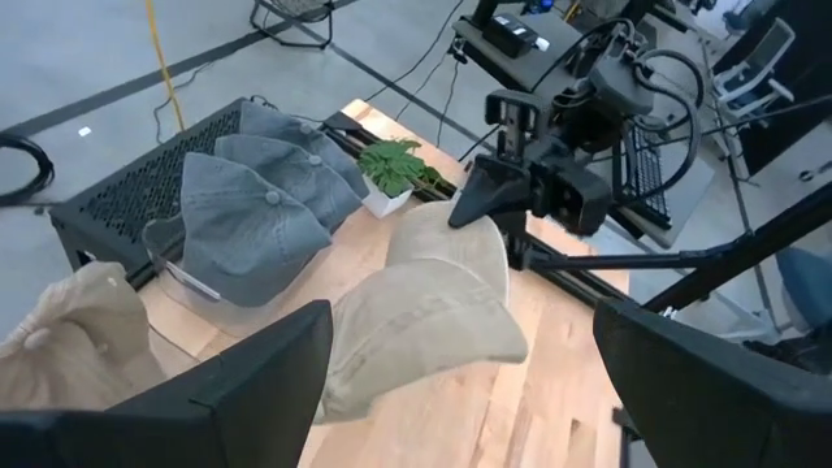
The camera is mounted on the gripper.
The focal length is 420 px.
Pick the item nearer the photo's left edge: the tan hat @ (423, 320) or the cap @ (255, 234)?
Answer: the cap
If you average the pixel positions of the cap @ (255, 234) and the tan hat, is the result to the right or left of the cap @ (255, 234)?
Answer: right
Starting a slow upward pan at the bottom of the picture, which would a viewer see before the other: the cap @ (255, 234) or the tan hat?
Answer: the tan hat
